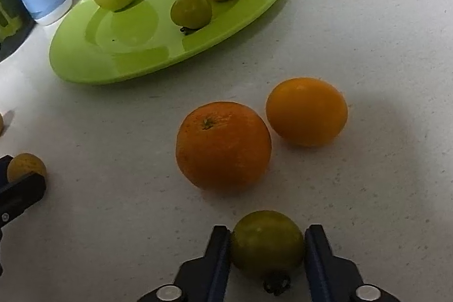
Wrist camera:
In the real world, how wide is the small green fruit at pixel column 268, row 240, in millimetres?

28 millimetres.

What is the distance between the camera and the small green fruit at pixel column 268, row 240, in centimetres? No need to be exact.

11 centimetres.

